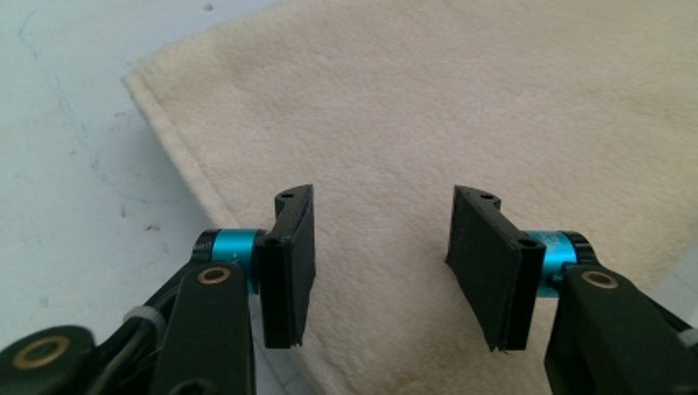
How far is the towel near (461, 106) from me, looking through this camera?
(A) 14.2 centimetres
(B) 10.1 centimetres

(A) 14.2 centimetres

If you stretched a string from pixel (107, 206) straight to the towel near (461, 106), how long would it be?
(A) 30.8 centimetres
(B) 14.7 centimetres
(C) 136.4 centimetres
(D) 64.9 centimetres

(B) 14.7 centimetres

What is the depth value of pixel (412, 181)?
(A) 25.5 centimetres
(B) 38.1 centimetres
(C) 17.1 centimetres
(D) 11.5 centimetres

(D) 11.5 centimetres

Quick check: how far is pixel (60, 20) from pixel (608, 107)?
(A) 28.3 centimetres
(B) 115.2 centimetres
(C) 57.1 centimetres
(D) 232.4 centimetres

(A) 28.3 centimetres

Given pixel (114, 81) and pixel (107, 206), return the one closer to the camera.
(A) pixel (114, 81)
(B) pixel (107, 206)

(B) pixel (107, 206)

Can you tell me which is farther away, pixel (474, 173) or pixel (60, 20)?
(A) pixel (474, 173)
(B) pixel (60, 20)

(B) pixel (60, 20)

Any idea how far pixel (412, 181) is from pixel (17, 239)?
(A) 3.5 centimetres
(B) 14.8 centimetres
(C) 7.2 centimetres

(B) 14.8 centimetres

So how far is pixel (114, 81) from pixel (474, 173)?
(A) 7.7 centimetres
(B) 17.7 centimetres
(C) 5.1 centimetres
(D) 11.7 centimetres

(B) 17.7 centimetres

